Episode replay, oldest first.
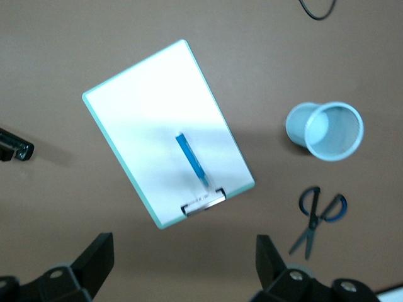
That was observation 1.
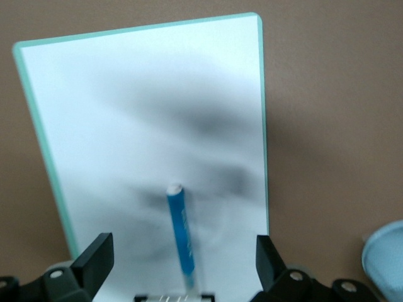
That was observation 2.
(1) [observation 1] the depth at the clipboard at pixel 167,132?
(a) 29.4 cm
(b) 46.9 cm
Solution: (b)
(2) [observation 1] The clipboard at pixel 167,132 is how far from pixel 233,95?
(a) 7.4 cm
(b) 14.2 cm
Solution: (b)
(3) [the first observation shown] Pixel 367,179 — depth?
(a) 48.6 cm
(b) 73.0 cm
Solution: (a)
